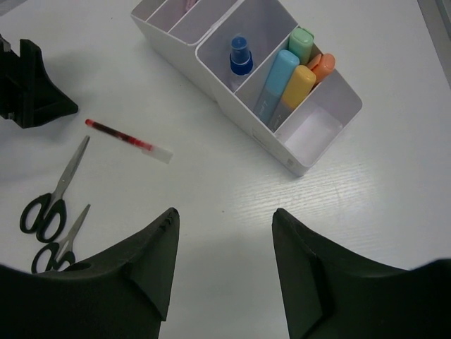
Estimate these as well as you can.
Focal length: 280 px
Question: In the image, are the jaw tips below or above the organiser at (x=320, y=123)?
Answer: below

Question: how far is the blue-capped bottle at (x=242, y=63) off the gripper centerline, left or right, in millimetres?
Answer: 16 millimetres to the right

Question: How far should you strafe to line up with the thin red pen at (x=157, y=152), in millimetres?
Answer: 94 millimetres to the left

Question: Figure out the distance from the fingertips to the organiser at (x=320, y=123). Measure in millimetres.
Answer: about 248 millimetres

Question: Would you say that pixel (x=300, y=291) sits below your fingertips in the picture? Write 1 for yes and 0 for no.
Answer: 1

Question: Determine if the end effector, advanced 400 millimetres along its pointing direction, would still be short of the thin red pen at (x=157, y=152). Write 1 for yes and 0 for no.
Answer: 0

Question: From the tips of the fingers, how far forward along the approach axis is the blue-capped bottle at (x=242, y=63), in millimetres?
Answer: about 172 millimetres

